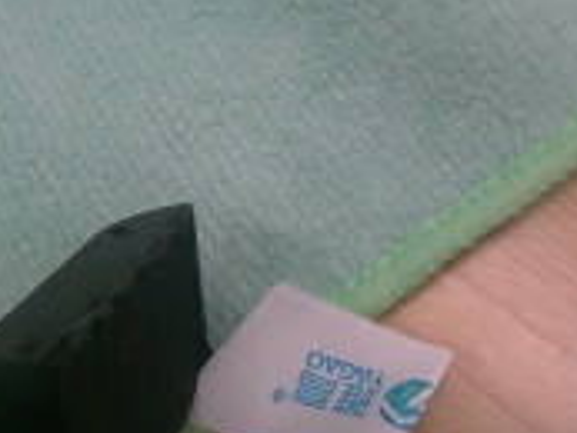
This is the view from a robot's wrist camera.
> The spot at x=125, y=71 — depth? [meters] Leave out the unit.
0.125
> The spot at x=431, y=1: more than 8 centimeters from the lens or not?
yep
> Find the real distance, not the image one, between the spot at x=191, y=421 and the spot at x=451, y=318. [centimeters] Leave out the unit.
3.8
